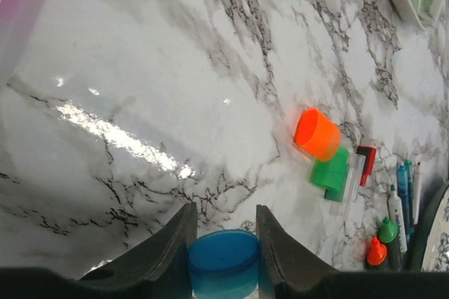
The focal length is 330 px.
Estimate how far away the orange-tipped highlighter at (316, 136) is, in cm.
21.7
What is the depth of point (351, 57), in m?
0.250
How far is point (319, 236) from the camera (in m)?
0.261
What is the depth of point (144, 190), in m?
0.143
